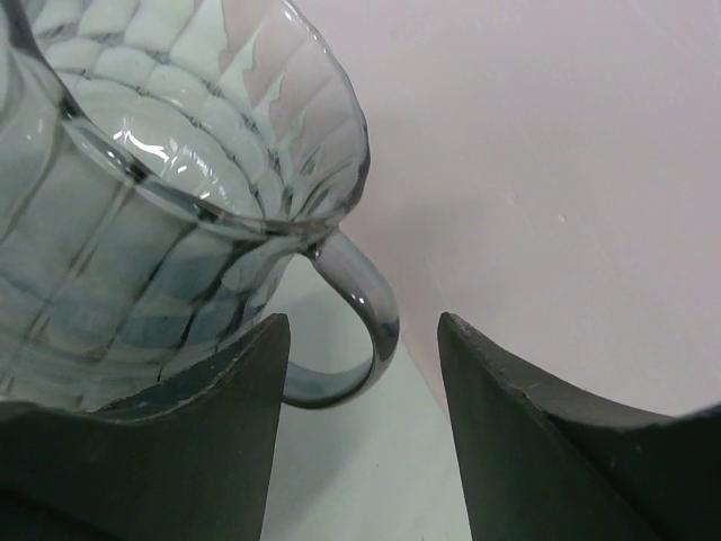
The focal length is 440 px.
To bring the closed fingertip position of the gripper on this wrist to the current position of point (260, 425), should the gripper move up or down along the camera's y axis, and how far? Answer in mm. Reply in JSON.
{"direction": "down", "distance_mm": 22}

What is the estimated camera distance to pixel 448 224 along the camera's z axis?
213 mm

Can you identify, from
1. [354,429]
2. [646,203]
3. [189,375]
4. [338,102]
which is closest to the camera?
[189,375]

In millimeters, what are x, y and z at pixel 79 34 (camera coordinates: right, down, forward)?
(-77, -64, 117)

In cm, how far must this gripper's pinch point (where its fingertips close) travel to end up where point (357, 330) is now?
7.6

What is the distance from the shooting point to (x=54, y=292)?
8.7cm

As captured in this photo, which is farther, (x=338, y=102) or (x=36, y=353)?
(x=338, y=102)

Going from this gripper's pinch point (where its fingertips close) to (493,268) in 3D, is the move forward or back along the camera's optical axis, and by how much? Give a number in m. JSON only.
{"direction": "forward", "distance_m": 0.058}

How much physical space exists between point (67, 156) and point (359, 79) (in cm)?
16.9

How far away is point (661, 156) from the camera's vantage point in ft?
0.524

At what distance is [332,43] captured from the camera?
0.213 metres

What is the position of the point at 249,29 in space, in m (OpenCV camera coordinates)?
(-0.033, -0.069, 0.124)

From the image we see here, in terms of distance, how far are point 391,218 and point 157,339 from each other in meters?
0.146

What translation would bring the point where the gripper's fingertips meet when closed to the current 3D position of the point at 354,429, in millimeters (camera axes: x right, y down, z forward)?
(-4, 54, 49)

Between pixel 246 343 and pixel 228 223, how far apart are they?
1.80 inches

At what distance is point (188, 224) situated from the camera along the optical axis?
0.076 meters

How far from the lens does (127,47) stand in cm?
12.8

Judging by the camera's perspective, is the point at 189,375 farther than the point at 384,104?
No

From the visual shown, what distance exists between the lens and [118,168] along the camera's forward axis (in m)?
0.066

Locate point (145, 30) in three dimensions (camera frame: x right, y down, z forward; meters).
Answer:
(-0.063, -0.069, 0.124)

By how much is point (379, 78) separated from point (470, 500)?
0.179 metres

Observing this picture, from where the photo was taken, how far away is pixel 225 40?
12.8 centimetres

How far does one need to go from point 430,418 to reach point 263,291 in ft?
0.510

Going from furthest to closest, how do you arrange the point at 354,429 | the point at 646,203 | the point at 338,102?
the point at 354,429 → the point at 646,203 → the point at 338,102

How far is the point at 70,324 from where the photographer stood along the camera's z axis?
9.3 cm

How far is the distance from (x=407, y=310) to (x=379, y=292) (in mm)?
139

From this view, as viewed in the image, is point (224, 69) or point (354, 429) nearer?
point (224, 69)
